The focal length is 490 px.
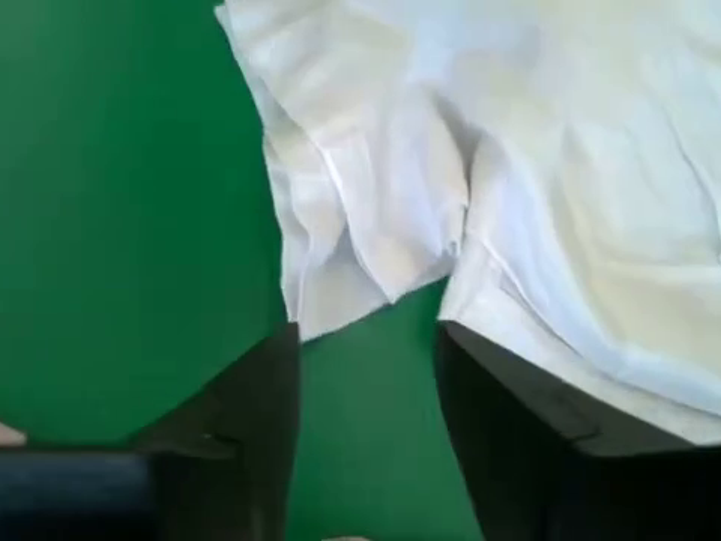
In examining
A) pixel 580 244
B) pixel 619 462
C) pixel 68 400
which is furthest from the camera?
pixel 580 244

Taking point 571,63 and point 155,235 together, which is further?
point 571,63

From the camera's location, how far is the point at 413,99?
0.902 feet

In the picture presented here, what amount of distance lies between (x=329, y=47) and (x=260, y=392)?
256 millimetres

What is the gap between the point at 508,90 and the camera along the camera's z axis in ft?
0.96

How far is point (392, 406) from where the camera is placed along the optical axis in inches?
8.62

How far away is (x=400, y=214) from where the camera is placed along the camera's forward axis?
0.811ft

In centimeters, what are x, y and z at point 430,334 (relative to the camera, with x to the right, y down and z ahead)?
(3.3, 3.0, 23.6)

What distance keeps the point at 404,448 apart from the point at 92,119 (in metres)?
0.22

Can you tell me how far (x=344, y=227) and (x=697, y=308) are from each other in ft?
0.63

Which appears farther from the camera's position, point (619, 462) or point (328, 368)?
point (328, 368)

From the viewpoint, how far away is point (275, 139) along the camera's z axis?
250mm

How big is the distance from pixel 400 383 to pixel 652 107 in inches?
9.42

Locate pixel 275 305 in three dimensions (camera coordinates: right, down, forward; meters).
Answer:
(-0.040, 0.016, 0.224)

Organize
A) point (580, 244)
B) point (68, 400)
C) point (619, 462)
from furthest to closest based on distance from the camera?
point (580, 244) → point (68, 400) → point (619, 462)

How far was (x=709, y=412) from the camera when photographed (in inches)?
9.93

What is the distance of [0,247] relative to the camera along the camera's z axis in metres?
0.20

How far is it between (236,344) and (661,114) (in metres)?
0.29

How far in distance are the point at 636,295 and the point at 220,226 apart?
8.48 inches

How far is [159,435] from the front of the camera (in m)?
0.06

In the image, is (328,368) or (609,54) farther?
(609,54)

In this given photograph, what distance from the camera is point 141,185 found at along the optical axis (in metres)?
0.23

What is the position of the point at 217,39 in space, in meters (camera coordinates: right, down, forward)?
(-0.083, -0.132, 0.273)
